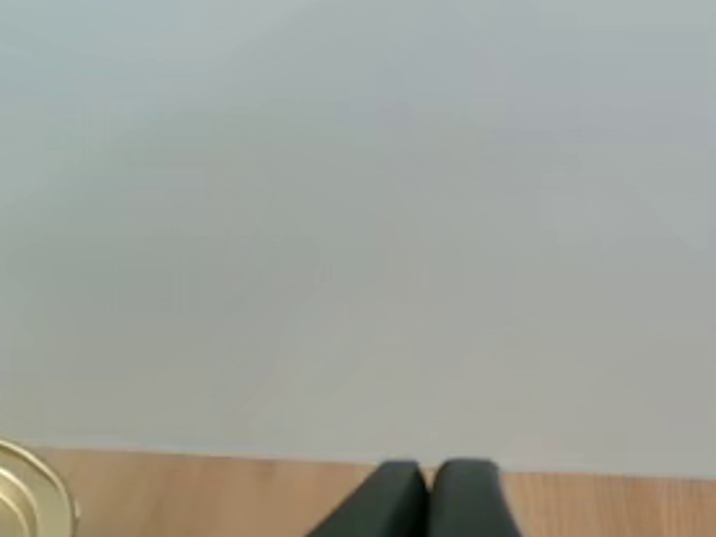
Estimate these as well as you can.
pixel (670, 444) depth from viewpoint - 53.6 centimeters
camera-nearest of pixel (579, 255) and pixel (24, 514) - pixel (24, 514)
pixel (608, 429) range from camera - 53.8 centimeters
